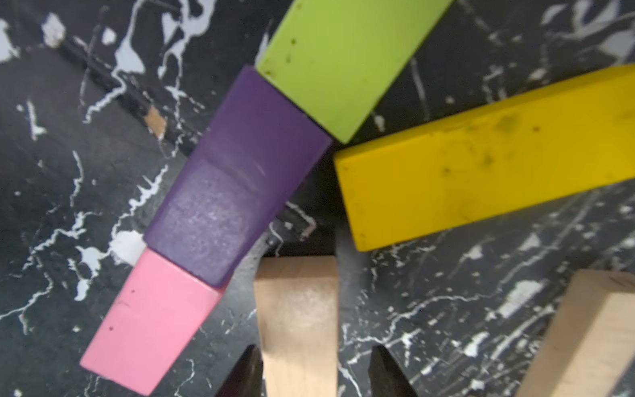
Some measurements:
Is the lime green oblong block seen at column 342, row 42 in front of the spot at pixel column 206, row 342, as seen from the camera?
yes

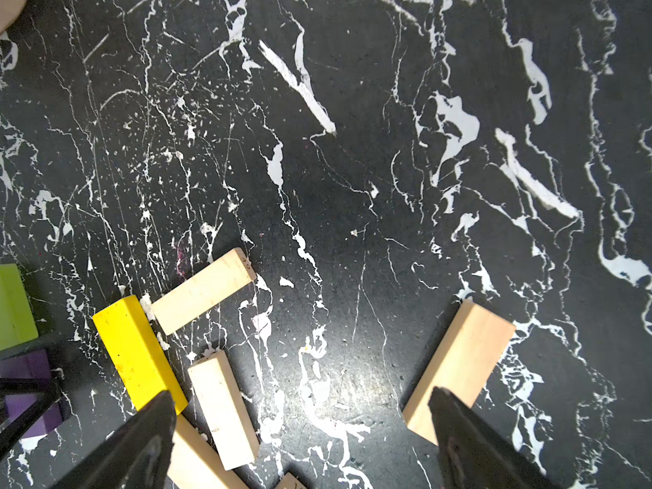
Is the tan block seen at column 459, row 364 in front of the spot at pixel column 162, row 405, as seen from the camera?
no

